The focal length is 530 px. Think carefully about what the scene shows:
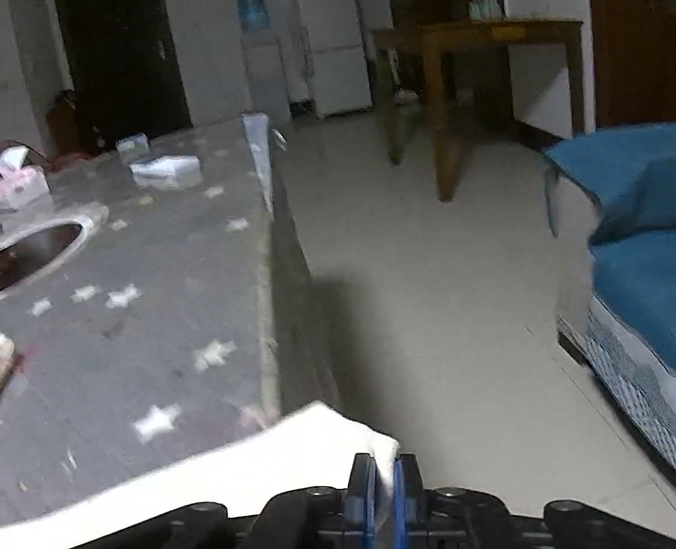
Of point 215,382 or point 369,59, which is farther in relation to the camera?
point 369,59

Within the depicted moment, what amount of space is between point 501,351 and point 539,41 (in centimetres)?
153.2

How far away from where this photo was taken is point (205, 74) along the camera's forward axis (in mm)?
4572

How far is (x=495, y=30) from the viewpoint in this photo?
2.004 m

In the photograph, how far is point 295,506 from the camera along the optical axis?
8.9cm

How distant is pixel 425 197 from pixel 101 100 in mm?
3604

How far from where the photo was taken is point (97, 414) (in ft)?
0.838

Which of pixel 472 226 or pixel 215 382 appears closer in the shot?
pixel 215 382

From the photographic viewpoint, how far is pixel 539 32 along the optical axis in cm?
203.2

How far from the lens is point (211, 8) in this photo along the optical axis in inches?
170.68

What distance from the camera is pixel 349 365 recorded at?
4.479 feet

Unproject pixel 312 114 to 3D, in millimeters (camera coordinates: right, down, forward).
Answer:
(-251, -1510, 4805)

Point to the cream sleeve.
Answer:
[341,431]

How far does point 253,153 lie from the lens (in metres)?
0.730

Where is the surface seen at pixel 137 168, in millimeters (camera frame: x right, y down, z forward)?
(-314, -170, 772)

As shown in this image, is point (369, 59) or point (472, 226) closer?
point (472, 226)

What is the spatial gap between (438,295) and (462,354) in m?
0.316

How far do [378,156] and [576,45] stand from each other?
138.0 cm
